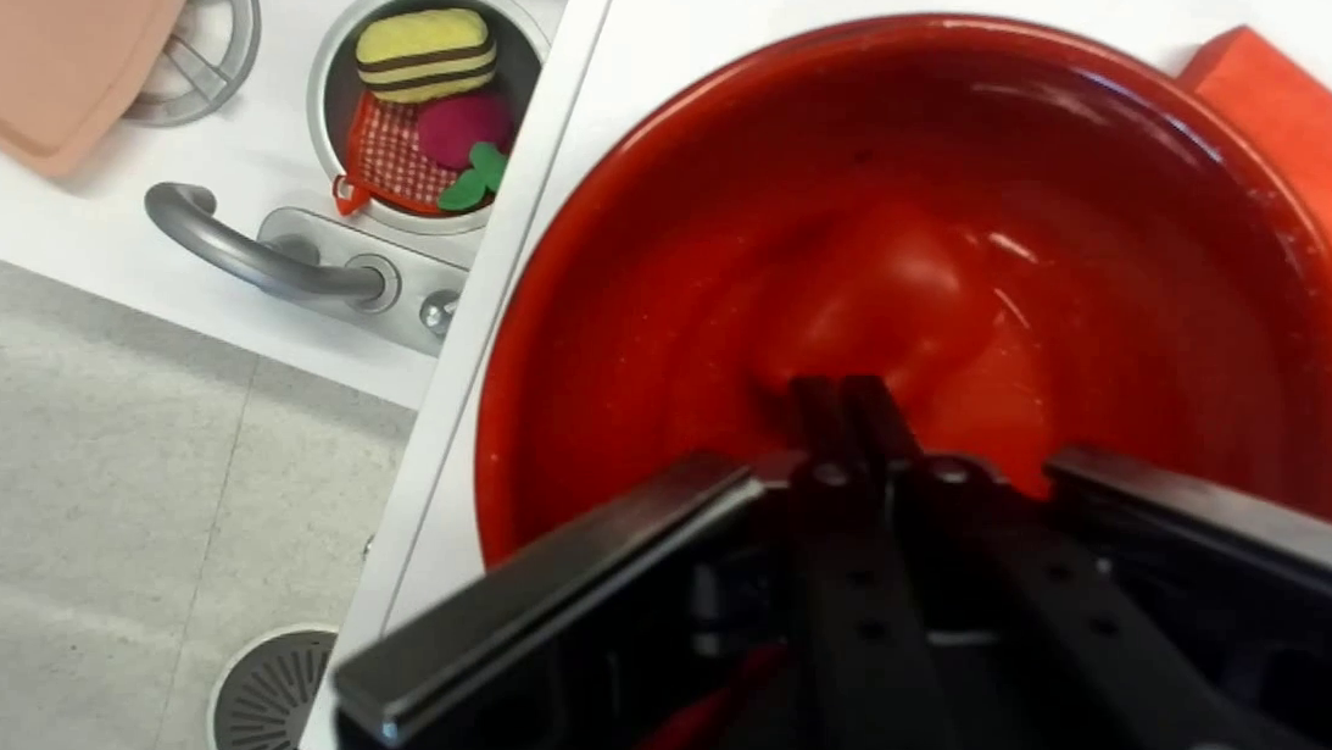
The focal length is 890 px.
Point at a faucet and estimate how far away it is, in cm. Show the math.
Location: (265, 262)
Opposite edges: (145, 198), (371, 304)
Apparent size = sqrt((371 - 145)**2 + (304 - 198)**2) = 250 px
True size ~ 13.5 cm
Distance = focal length * true size / apparent size = 890 * 13.5 / 250 = 48.1 cm
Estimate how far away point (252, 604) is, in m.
1.08
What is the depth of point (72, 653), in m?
1.08
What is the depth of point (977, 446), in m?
0.19
